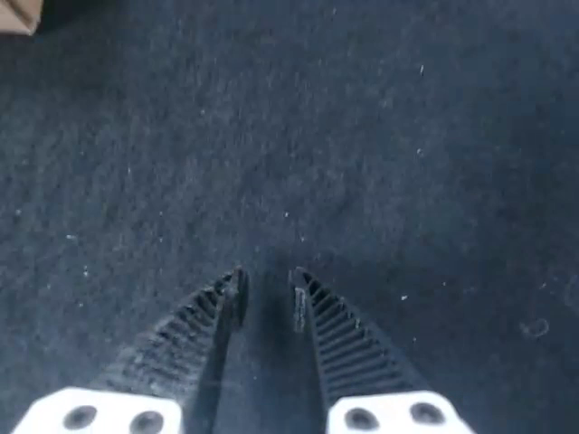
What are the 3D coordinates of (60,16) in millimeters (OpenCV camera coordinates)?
(-87, -77, 160)

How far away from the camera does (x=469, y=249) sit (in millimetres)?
156

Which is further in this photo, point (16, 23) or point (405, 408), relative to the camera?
point (16, 23)

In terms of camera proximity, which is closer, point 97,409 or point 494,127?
point 97,409

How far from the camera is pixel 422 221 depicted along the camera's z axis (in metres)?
0.157

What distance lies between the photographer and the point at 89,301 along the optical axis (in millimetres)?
149

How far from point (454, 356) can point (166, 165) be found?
12.7 centimetres

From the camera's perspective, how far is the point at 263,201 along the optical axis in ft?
0.509

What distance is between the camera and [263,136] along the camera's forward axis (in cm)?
15.8

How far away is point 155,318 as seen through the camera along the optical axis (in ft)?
0.451

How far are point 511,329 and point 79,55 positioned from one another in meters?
0.193

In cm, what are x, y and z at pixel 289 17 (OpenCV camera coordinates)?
(0.2, -7.8, 16.4)

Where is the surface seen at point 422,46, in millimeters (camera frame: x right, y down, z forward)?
(56, -67, 165)

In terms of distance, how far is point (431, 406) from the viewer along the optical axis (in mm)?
77

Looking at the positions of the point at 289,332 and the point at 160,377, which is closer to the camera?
the point at 160,377

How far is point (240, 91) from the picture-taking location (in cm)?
15.9

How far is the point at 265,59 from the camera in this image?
161 millimetres

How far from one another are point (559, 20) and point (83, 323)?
0.721ft

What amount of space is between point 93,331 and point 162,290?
0.031 meters

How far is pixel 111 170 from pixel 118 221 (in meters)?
0.019

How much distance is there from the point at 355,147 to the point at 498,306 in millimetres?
80
